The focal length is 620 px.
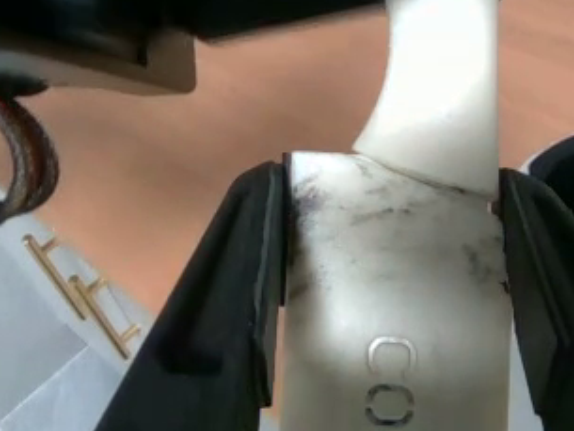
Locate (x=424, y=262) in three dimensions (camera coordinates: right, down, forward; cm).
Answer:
(2.6, 0.9, 11.3)

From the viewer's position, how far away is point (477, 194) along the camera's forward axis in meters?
0.115

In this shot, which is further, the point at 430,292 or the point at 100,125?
the point at 100,125

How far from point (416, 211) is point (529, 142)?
0.493 m

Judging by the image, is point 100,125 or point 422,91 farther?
point 100,125

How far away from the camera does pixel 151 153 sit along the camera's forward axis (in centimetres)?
62.2

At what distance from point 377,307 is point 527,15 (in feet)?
2.287

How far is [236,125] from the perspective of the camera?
2.085 ft

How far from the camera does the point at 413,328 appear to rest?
111mm

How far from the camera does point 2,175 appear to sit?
0.619 meters

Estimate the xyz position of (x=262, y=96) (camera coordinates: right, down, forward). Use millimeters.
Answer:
(-26, -128, 663)

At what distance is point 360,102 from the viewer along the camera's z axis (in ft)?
2.077

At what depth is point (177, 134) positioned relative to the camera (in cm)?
63.8

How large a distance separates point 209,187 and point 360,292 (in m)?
0.471

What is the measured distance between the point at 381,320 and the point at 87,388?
1.334 metres

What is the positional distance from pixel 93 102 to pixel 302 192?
2.042ft

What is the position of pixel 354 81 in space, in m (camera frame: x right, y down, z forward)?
(0.074, -0.146, 0.662)

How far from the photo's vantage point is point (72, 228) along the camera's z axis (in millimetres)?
563

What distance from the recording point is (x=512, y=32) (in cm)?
67.8
